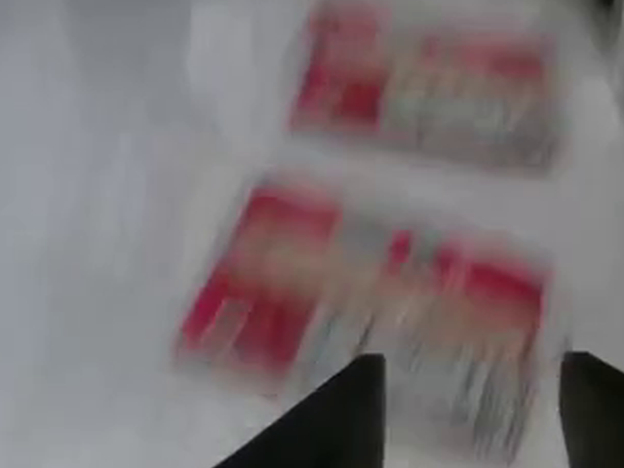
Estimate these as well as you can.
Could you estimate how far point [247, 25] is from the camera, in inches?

16.4in

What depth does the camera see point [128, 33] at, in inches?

15.7in

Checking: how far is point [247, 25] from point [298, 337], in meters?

0.207m

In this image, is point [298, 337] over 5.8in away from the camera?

yes

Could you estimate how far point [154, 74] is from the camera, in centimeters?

38.3cm

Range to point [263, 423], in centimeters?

28.0cm

